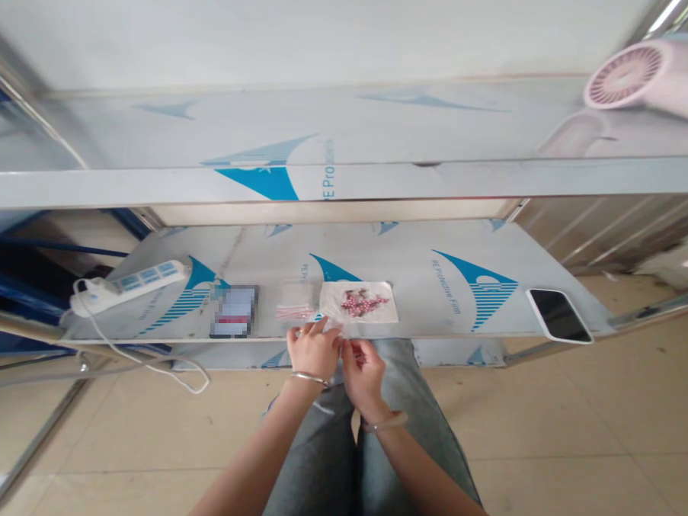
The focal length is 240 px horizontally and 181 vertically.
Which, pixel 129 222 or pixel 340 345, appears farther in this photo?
pixel 129 222

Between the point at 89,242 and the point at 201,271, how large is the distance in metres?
0.589

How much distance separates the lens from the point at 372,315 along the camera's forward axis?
544 mm

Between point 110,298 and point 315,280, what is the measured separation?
472 mm

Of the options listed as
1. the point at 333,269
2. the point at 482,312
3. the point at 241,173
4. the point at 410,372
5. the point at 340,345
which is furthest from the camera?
the point at 333,269

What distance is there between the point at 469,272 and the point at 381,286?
232mm

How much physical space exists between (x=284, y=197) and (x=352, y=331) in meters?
0.436

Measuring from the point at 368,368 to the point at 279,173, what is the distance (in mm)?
356

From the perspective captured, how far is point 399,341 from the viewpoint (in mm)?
504

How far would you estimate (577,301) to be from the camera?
553 mm

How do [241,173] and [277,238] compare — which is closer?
[241,173]

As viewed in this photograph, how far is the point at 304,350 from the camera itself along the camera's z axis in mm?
354

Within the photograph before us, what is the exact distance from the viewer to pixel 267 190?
169mm

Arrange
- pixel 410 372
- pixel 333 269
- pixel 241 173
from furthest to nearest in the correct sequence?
1. pixel 333 269
2. pixel 410 372
3. pixel 241 173

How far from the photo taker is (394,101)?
363 mm

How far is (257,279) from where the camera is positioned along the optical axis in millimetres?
621

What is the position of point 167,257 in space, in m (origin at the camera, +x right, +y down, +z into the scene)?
(-0.509, -0.002, 0.674)

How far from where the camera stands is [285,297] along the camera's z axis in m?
0.565

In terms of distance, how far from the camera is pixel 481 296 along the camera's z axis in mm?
580

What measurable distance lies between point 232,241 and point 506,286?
0.763 meters

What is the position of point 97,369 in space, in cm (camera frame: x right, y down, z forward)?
(-90.8, 54.6, 84.9)

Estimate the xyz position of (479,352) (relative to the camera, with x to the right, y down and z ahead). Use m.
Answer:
(0.472, 0.439, 0.881)
